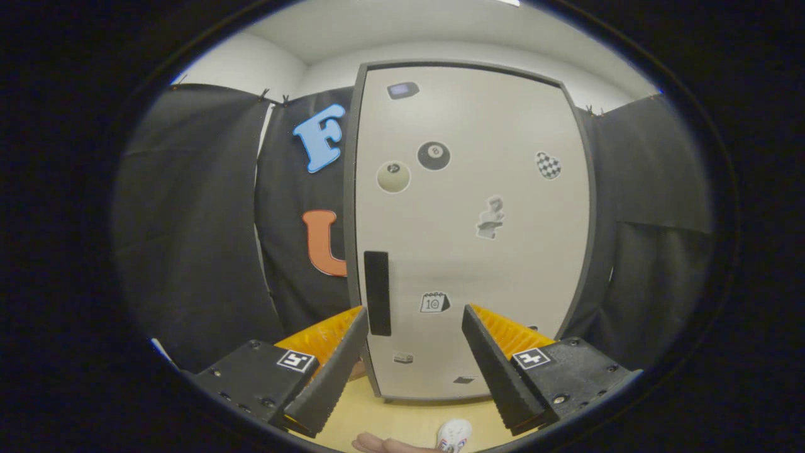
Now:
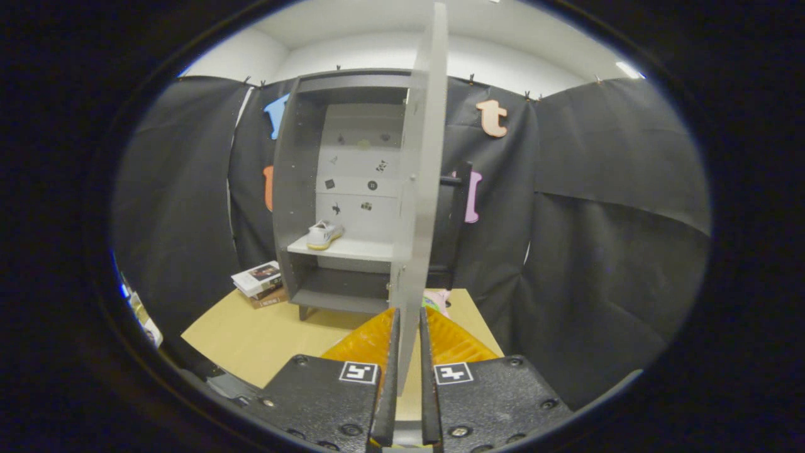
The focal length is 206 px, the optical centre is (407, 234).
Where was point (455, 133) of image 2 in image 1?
hidden
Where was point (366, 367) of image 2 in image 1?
on the gripper
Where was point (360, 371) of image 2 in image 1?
on the gripper
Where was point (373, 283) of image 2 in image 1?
hidden
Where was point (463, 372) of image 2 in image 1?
on the gripper
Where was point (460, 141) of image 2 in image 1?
hidden
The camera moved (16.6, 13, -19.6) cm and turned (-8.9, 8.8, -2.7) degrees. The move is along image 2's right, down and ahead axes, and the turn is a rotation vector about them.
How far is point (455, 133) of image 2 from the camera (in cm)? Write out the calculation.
In image 1: hidden, so can't triangulate
Depth by eye ≈ 94.1 cm
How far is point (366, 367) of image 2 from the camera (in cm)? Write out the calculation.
In image 1: it moves with the camera, so can't triangulate
Depth by eye ≈ 6.5 cm
